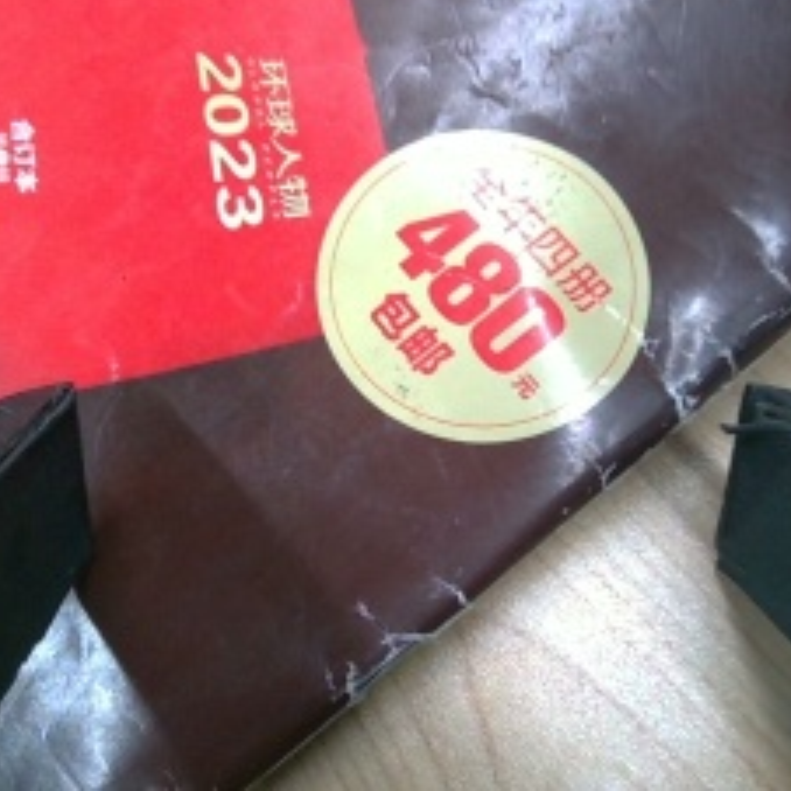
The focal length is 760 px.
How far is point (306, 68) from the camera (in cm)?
10.0
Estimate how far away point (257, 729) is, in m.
0.08
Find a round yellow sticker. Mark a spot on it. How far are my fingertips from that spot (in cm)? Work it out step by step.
Where the fingertips would meet: pixel (397, 414), depth: about 11.2 cm
Round yellow sticker: pixel (481, 257), depth: about 9.1 cm
Ahead = object depth - fingertip depth = 9.1 - 11.2 = -2.1 cm
Right of the fingertips: about 0.8 cm
Down from the fingertips: about -2.0 cm
Distance = sqrt(ahead^2 + right^2 + down^2) = sqrt((-2.1)^2 + 0.8^2 + (-2.0)^2) = 3.0 cm
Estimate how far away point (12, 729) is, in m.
0.08
